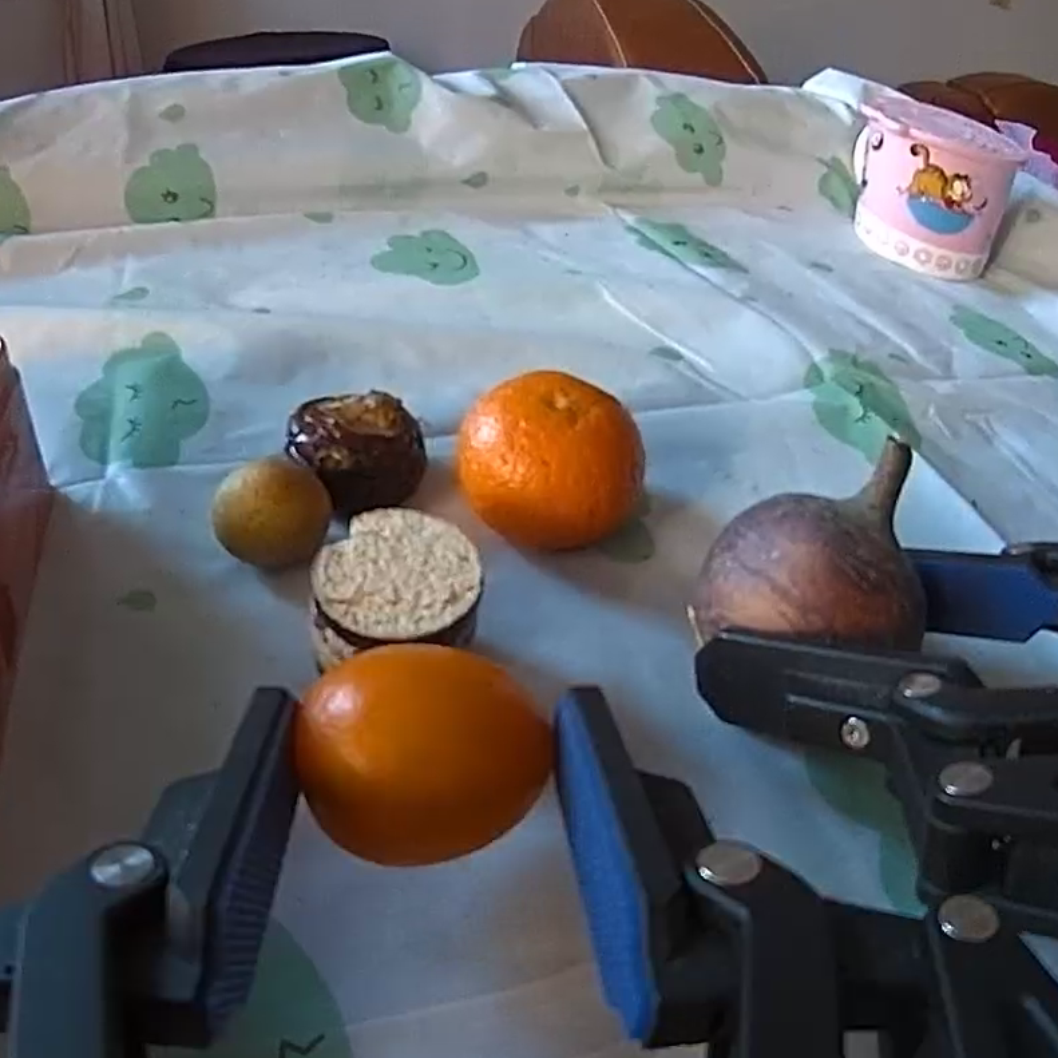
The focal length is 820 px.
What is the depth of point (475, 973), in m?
0.118
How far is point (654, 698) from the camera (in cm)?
16.4
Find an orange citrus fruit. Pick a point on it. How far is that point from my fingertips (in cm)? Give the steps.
Where the fingertips would meet: at (424, 716), depth ≈ 13.1 cm
Orange citrus fruit: at (423, 749), depth ≈ 10.4 cm
Ahead = object depth − fingertip depth = 10.4 − 13.1 = -2.7 cm
Right of the fingertips ≈ 0.0 cm
Down from the fingertips ≈ -0.2 cm
Distance = √(ahead² + right² + down²) = √((-2.7)² + 0.0² + (-0.2)²) = 2.7 cm
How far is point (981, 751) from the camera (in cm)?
9.1
